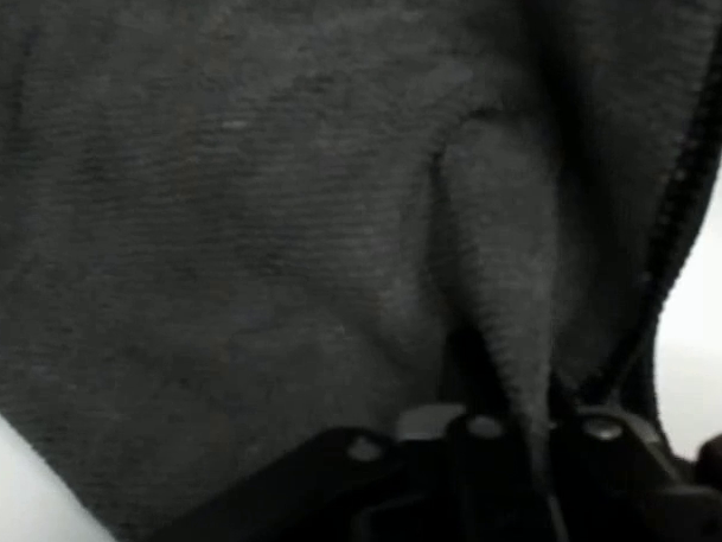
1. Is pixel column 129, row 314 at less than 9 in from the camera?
yes
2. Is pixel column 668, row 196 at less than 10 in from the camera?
yes
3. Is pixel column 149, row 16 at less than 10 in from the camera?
yes
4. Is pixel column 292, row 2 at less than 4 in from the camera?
no
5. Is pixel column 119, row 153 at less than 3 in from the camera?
no
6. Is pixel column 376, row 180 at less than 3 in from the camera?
no
